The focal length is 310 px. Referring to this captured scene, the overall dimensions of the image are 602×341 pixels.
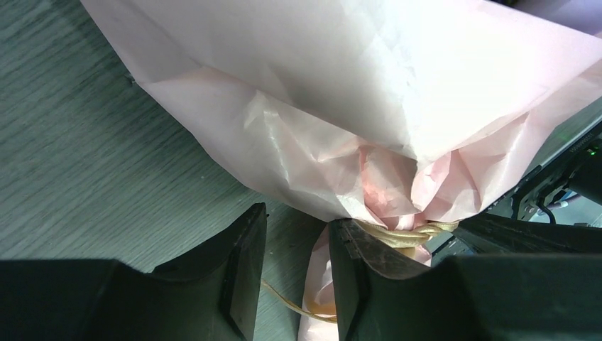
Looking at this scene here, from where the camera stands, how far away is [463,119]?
10.2cm

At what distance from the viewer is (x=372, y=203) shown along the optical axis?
0.441ft

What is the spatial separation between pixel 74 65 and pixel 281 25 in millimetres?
73

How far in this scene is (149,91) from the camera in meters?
0.10

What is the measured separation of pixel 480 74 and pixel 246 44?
2.80 inches

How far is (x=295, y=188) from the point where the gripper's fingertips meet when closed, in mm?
39

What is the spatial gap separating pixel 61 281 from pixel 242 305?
0.06 meters

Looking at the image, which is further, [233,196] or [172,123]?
[233,196]

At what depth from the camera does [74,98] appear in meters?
0.10

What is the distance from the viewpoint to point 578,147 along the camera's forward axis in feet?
1.17

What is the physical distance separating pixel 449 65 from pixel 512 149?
74 mm

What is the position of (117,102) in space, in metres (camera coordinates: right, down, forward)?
(-0.066, -0.025, 0.110)

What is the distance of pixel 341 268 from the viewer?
9.3cm

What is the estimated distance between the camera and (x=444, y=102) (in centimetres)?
9.3

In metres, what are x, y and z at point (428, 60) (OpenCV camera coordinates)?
(0.034, -0.030, 0.082)

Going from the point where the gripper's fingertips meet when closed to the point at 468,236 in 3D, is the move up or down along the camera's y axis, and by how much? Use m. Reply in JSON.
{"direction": "down", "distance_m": 0.020}

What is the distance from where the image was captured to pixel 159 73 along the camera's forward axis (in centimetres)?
9.3

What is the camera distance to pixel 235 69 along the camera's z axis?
84 mm

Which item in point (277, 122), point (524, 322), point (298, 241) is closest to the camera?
point (524, 322)

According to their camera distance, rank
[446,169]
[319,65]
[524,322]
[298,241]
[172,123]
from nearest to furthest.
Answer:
[524,322]
[319,65]
[172,123]
[446,169]
[298,241]

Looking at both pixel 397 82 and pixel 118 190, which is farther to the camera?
pixel 118 190

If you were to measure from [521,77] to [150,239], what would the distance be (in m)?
0.17

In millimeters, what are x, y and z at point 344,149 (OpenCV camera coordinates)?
(16, -8, 115)

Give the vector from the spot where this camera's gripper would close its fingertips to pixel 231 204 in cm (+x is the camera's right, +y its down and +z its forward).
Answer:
(-3.3, -0.1, 1.1)

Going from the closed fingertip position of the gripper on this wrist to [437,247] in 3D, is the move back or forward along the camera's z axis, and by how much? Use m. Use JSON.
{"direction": "forward", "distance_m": 0.177}

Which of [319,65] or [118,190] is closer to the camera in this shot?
[319,65]

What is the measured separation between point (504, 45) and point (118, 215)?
6.22 inches
